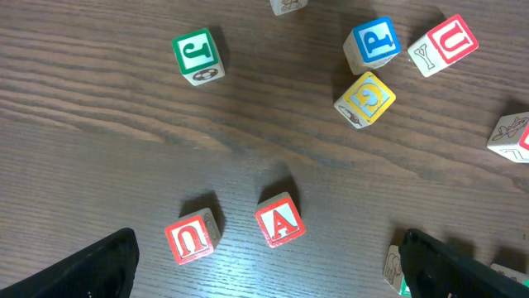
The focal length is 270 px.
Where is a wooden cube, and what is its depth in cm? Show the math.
Location: (193, 234)
Edge pixels: (170, 245), (216, 227)
Span in the image = √((216 - 170)² + (245 - 227)²) = 49 px
Actual span ≈ 3.7 cm
Depth = focal length × actual span / span in the image = 270 × 3.7 / 49 = 20.4 cm
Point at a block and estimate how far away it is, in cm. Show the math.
Location: (449, 41)
Edge pixels: (431, 29), (452, 63)
Span in the image = √((452 - 431)² + (63 - 29)²) = 40 px
Actual span ≈ 3.0 cm
Depth = focal length × actual span / span in the image = 270 × 3.0 / 40 = 20.2 cm
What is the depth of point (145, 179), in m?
0.231
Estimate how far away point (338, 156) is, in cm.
22.9
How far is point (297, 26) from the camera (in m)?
0.233
